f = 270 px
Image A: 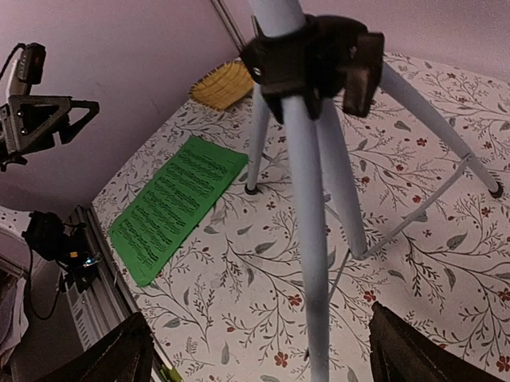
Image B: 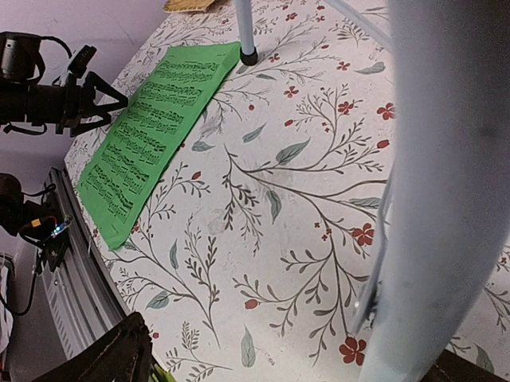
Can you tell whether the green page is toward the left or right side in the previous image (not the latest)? left
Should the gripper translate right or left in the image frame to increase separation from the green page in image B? right
